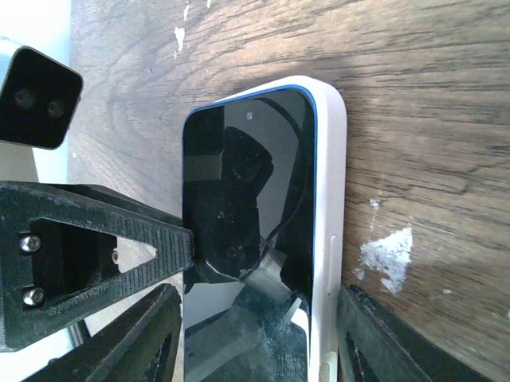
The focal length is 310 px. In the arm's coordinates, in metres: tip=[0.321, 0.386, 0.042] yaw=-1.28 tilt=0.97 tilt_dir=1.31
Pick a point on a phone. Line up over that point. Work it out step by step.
Phone: at (264, 147)
Spot straight below the gripper: (275, 298)
Gap right in the image ≈ -0.003 m
Gap up in the image ≈ 0.048 m
Image right, in the arm's axes = (cos(yaw), sin(yaw)) = (cos(-1.28), sin(-1.28)) = (0.287, -0.958)
Image up, in the arm's axes = (-sin(yaw), cos(yaw)) = (0.958, 0.287)
Move = gap right × image right + gap up × image up = -0.003 × (0.287, -0.958) + 0.048 × (0.958, 0.287) = (0.045, 0.017) m
Target = tip + move = (0.321, 0.386) + (0.045, 0.017) = (0.366, 0.403) m
Distance to move = √(0.045² + 0.017²) = 0.048 m
Lined up before moving (within 0.02 m)? 0.048 ≥ 0.02, so no
